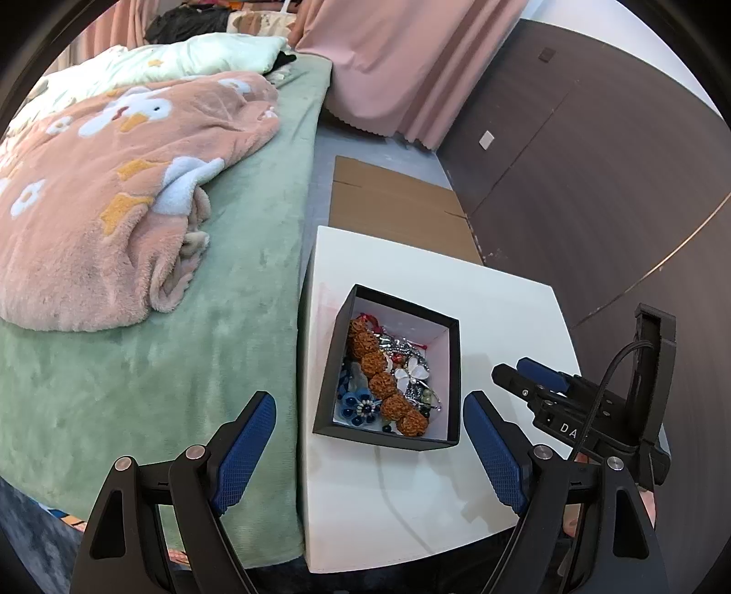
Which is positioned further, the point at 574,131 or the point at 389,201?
the point at 389,201

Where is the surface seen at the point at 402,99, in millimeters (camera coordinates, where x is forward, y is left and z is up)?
(1087, -175, 1086)

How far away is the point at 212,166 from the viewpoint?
25.1cm

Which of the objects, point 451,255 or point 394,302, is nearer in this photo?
point 394,302

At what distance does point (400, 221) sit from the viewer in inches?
41.61

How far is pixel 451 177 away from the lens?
1.373 m

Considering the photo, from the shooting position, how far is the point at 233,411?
19.5cm

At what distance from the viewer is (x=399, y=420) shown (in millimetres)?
181

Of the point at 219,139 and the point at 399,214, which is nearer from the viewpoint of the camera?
the point at 219,139

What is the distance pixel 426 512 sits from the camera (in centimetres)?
20.3

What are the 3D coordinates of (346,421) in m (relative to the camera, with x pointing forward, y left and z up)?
(0.217, 0.016, -0.084)

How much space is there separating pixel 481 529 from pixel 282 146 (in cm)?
58.4

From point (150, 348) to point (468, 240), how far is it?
1.212 meters

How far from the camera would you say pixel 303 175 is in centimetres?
37.3

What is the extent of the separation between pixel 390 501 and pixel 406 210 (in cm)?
109.2

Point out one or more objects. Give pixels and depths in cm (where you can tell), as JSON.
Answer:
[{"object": "rumpled pink blanket", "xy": [105, 220]}, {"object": "black box", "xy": [452, 366], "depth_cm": 22.8}, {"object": "dark panelled wall", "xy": [594, 183]}, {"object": "green cover", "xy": [238, 297], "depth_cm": 24.3}, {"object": "blue flower ornament", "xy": [361, 407], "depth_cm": 21.2}]

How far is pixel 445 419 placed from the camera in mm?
215

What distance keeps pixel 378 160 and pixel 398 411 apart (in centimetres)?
136.6
